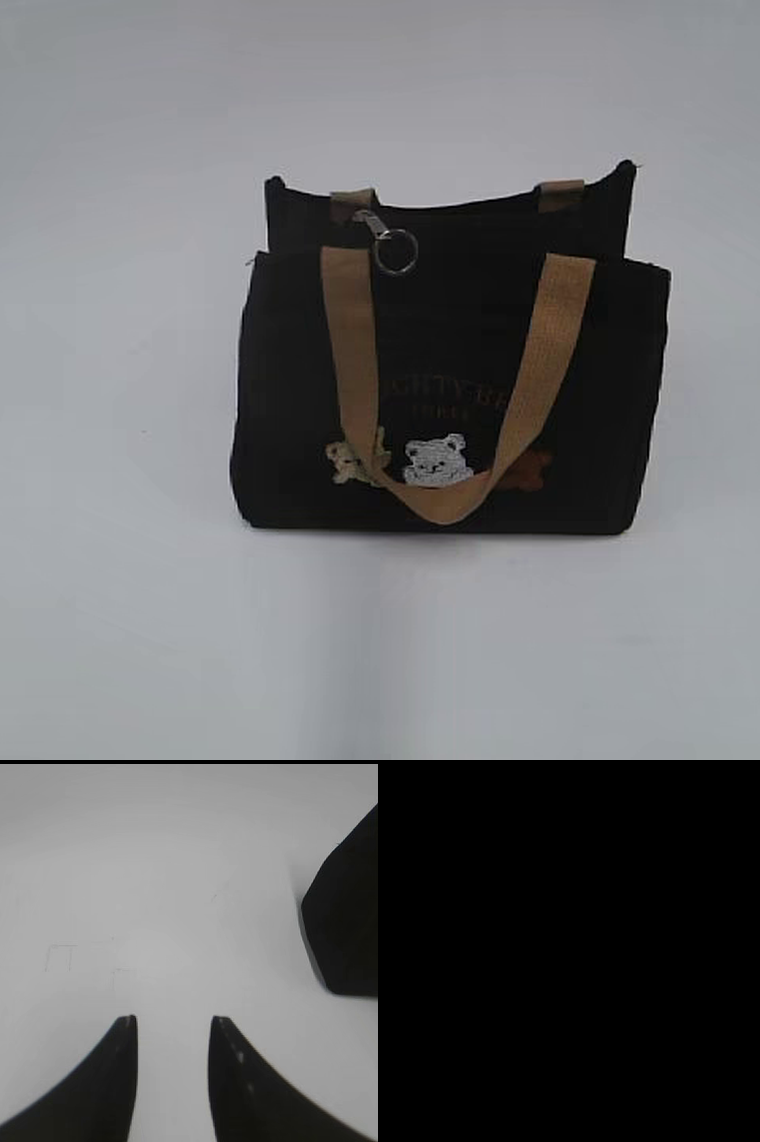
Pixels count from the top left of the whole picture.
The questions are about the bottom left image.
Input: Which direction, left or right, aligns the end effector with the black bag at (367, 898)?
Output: right
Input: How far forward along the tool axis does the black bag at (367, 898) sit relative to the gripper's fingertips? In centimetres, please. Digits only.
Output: 22.2
